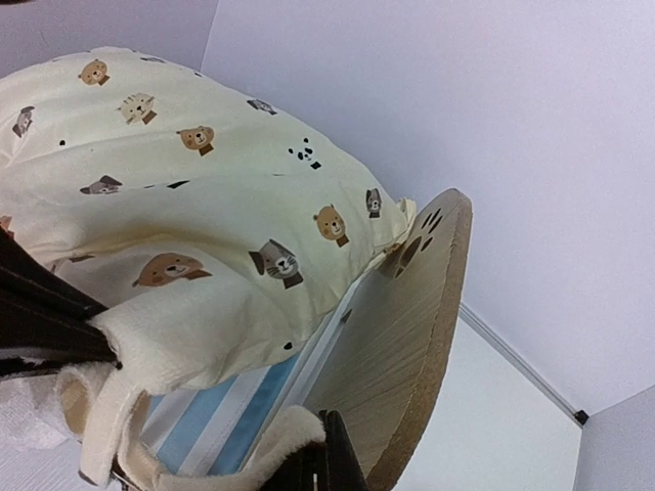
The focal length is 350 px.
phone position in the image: not in frame
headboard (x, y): (410, 338)
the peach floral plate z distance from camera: not in view
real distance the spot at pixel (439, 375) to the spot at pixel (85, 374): 142 millimeters
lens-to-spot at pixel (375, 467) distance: 119 millimeters
